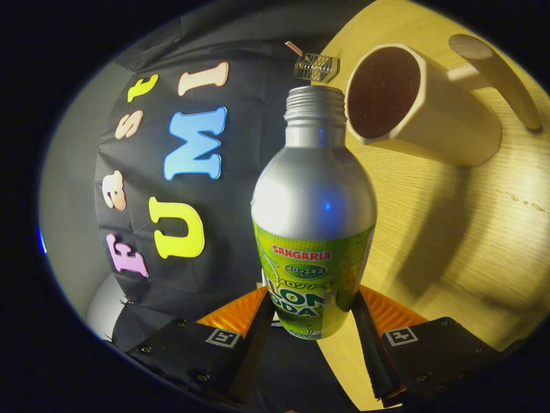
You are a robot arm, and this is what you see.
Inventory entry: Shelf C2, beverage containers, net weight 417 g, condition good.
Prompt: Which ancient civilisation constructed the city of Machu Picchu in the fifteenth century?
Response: Machu Picchu was constructed by the Inca civilisation.

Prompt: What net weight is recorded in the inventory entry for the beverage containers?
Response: 417 g

Prompt: Check the photo: how much farther is the spot at (174,166) than the spot at (327,154) (centimetres)? Digits only.
Response: 61.9

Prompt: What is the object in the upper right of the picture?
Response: It is a beige mug with a handle and a dark interior.

Prompt: What is the Euclidean distance between the bottle seen at (314,218) and the spot at (407,183) (centimetres)? Digits only.
Response: 15.7

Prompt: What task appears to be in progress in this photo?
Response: A gripper appears to be grasping a metallic drink bottle with a green label.

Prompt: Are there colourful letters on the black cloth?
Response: Yes, there are.

Prompt: The bottle seen at (314,218) — depth (centimetres)? Digits only.
Response: 6.9

